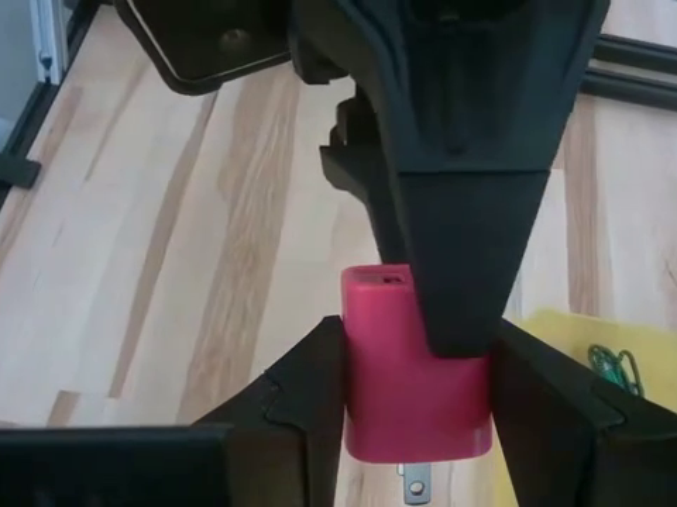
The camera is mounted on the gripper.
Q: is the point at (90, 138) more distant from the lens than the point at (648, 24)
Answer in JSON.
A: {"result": false}
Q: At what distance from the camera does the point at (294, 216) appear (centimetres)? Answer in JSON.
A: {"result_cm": 41.5}
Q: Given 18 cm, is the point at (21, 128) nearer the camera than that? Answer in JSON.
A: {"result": false}
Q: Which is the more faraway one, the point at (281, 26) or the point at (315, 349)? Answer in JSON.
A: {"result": "point at (281, 26)"}
